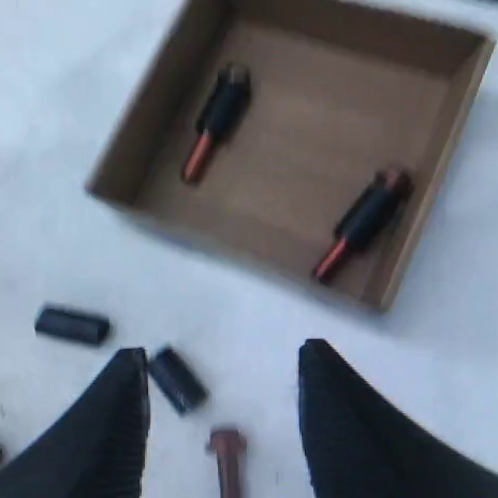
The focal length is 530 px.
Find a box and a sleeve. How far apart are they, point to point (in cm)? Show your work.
Box: at (149, 102), depth: about 25.5 cm
Sleeve: at (177, 380), depth: about 23.8 cm
Gap in the image plane: about 13.0 cm
Depth gap = 25.5 - 23.8 = 1.7 cm
Total distance = sqrt(gap in the image plane^2 + depth gap^2) = sqrt(13.0^2 + 1.7^2) = 13.1 cm
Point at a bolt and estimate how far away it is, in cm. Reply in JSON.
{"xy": [230, 455], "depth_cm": 23.6}
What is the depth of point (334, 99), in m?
0.268
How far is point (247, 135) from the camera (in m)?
0.270
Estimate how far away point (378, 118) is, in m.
0.263
